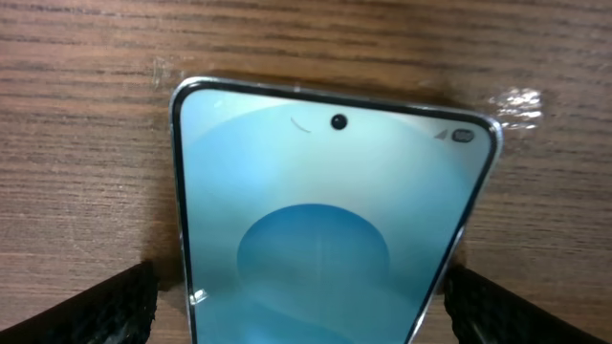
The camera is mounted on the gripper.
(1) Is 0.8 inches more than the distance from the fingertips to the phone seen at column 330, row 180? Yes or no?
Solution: no
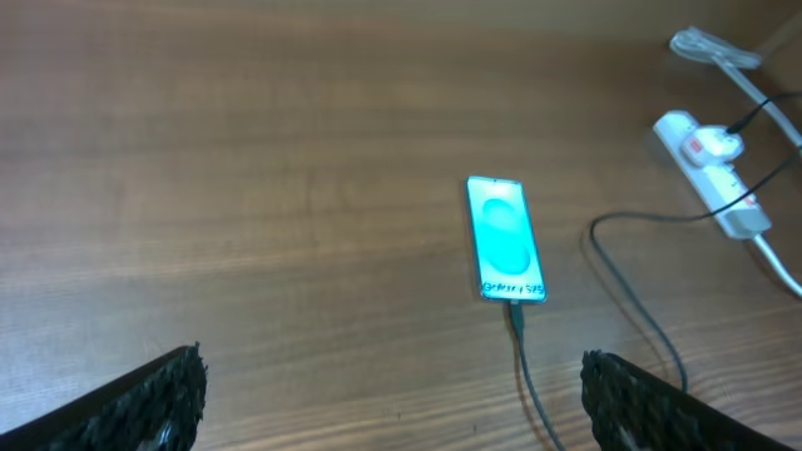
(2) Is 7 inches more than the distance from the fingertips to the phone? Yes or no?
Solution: no
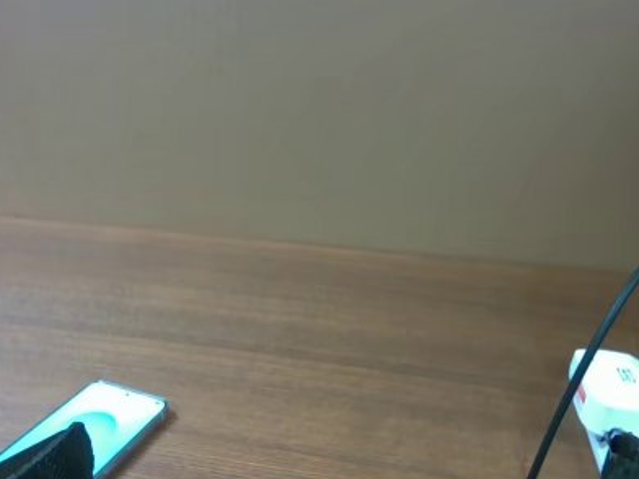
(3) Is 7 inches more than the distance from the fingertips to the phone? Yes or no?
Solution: no
